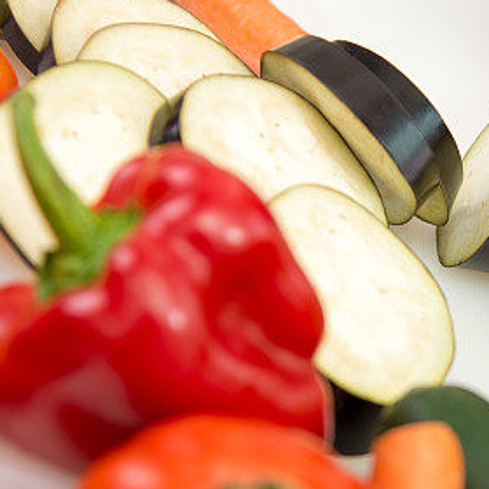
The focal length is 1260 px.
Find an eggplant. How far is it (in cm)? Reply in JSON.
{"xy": [367, 297], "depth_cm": 40.0}
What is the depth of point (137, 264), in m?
0.308
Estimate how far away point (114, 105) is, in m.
0.403
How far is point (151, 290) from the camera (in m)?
0.309
